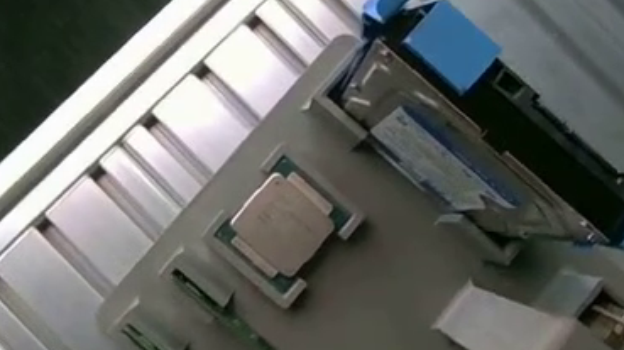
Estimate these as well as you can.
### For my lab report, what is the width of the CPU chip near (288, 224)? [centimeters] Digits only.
4.4

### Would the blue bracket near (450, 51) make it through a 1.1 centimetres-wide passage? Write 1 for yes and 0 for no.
0

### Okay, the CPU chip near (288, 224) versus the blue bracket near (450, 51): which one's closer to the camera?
blue bracket

